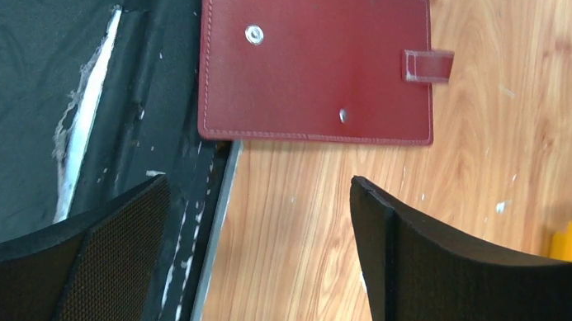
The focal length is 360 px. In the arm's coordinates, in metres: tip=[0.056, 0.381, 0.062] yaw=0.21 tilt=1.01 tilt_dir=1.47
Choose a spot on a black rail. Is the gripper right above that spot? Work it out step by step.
Black rail: pixel (17, 50)
Where the gripper would land: (226, 180)
Gap right in the picture ≈ -0.094 m
Gap up in the picture ≈ 0.056 m
Picture right, in the arm's axes = (cos(yaw), sin(yaw)) = (cos(0.21), sin(0.21)) = (0.978, 0.208)
Picture up, in the arm's axes = (-sin(yaw), cos(yaw)) = (-0.208, 0.978)
Move = gap right · picture right + gap up · picture up = -0.094 · (0.978, 0.208) + 0.056 · (-0.208, 0.978) = (-0.104, 0.035) m
Goal = tip + move = (0.056, 0.381) + (-0.104, 0.035) = (-0.048, 0.416) m
Length of the move = √((-0.104)² + 0.035²) = 0.110 m
Lined up (within 0.02 m)? 0.110 ≥ 0.02, so no
